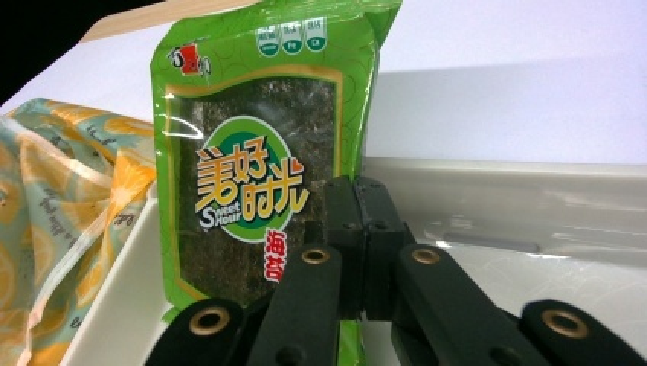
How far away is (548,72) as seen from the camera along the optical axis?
163 millimetres

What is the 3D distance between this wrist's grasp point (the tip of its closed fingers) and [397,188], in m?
0.04

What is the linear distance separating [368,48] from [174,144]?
0.289ft

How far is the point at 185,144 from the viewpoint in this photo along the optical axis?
0.13 metres

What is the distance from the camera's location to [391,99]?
193mm

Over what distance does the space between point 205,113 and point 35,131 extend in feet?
0.58

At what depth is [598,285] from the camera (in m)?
0.11

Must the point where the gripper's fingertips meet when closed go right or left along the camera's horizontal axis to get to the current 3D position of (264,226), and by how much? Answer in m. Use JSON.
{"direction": "left", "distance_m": 0.029}

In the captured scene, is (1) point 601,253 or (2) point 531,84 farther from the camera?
(2) point 531,84

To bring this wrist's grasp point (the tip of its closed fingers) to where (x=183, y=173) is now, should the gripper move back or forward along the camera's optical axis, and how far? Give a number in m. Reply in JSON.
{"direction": "forward", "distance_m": 0.023}

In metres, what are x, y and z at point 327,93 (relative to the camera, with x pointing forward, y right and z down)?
(0.095, 0.002, -0.026)

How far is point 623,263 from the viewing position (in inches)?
4.47

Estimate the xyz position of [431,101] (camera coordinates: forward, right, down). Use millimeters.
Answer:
(182, 60, -45)

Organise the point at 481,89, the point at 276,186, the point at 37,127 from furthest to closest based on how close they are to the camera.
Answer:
the point at 37,127
the point at 481,89
the point at 276,186

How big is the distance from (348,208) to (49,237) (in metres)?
0.18

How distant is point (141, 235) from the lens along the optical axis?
0.534ft

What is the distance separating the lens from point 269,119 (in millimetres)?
105

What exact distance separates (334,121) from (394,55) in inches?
5.44

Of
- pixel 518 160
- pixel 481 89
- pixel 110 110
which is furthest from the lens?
pixel 110 110

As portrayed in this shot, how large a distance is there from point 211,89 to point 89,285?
13.5cm

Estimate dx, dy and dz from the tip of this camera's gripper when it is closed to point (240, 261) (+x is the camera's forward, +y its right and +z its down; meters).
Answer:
(0.012, -0.040, 0.021)

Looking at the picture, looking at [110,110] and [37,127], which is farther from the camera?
[110,110]

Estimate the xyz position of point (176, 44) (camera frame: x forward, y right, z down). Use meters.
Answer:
(0.119, -0.053, -0.050)

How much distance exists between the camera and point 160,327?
0.17 metres

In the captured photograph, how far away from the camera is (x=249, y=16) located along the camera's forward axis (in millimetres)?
103

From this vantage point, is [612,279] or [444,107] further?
[444,107]

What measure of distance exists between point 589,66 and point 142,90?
0.34 m
